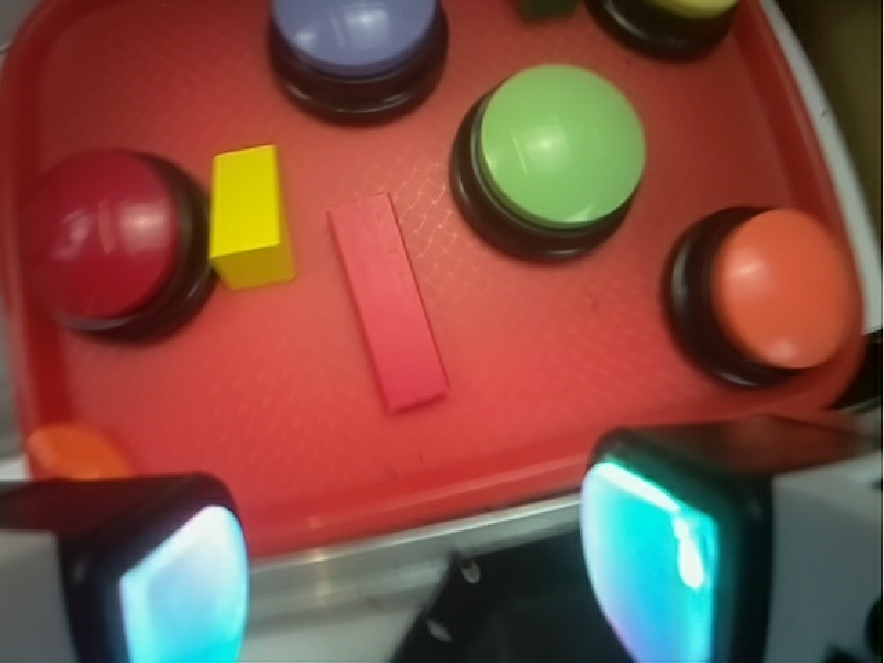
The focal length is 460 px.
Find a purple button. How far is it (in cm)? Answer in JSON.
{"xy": [355, 43], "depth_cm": 19.4}
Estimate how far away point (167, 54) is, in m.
0.221
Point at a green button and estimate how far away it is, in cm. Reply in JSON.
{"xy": [557, 149], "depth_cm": 18.8}
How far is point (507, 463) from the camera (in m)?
0.203
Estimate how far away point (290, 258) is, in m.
0.207
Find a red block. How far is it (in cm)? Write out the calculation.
Pixel: (388, 300)
Edge pixels: (356, 200), (420, 403)
Apparent size = √((420 − 356)² + (403 − 200)²) = 213 px
Actual size ≈ 9.4 cm
Distance = focal length × actual size / apparent size = 460 × 9.4 / 213 = 20.3 cm
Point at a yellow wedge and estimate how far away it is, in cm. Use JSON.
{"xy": [253, 217], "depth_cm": 19.6}
